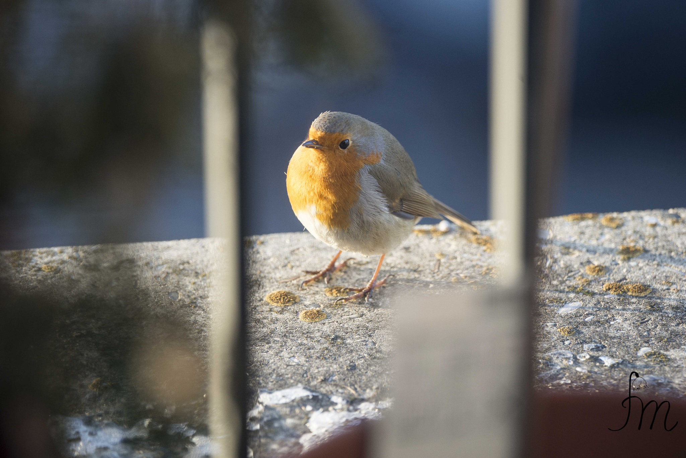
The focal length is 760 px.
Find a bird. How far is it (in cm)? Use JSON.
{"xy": [359, 192], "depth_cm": 41.2}
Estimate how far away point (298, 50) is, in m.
0.291
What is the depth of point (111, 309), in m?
0.246
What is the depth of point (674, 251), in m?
0.402
